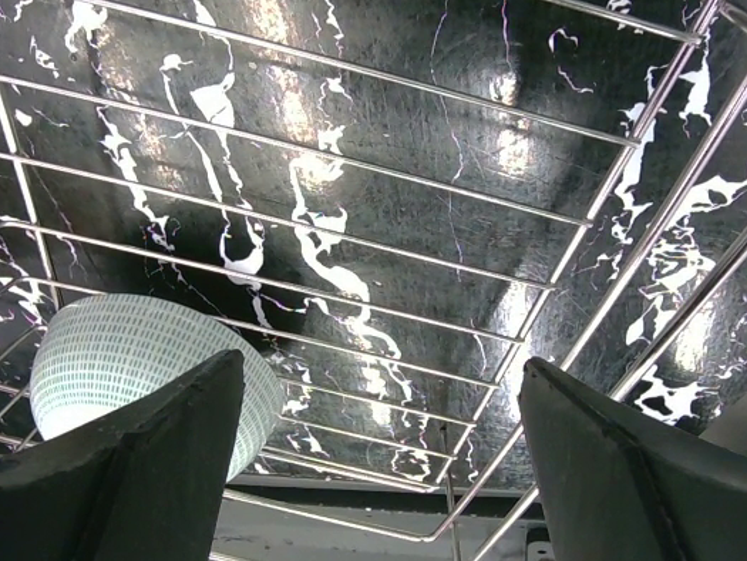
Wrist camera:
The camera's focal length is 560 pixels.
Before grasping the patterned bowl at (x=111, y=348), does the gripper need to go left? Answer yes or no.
yes

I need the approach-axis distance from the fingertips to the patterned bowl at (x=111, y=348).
4.2 cm

